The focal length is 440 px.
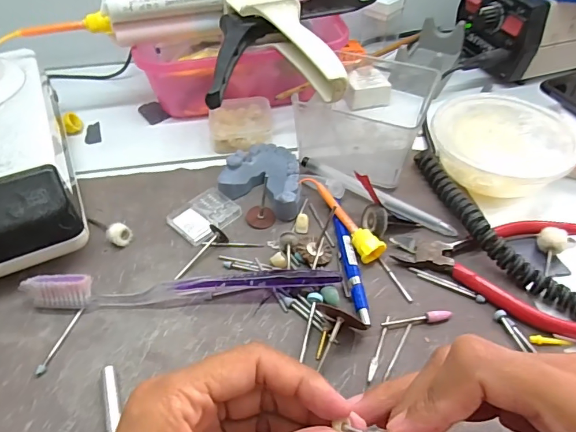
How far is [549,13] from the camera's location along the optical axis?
0.39 m

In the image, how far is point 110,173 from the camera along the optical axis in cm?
36.1

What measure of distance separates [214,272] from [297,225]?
0.07 metres

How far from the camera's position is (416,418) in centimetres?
15.6

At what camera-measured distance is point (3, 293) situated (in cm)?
28.2

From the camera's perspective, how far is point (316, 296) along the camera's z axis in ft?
0.88

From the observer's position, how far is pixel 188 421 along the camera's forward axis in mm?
164

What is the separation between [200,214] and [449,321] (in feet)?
0.60

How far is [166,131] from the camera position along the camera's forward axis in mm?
405

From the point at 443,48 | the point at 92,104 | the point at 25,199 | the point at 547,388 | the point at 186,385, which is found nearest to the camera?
the point at 547,388

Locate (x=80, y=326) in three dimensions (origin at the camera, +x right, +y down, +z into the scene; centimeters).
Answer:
(-12.5, 6.7, 26.4)

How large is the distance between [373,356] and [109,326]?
158mm

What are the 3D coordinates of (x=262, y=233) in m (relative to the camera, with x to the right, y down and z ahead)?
(-0.019, 0.013, 0.312)

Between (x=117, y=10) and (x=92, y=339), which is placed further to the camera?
(x=117, y=10)

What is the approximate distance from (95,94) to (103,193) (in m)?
0.15

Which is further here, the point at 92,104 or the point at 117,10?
the point at 92,104

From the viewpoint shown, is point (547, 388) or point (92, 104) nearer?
point (547, 388)

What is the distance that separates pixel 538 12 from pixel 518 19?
16 mm

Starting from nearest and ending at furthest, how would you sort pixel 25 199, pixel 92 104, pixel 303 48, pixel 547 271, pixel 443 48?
pixel 25 199
pixel 547 271
pixel 303 48
pixel 92 104
pixel 443 48

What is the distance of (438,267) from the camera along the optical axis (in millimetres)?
284

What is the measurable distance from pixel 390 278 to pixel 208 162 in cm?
18.0

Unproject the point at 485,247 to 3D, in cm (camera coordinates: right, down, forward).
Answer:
(12.9, 2.1, 28.5)

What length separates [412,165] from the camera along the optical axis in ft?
1.19
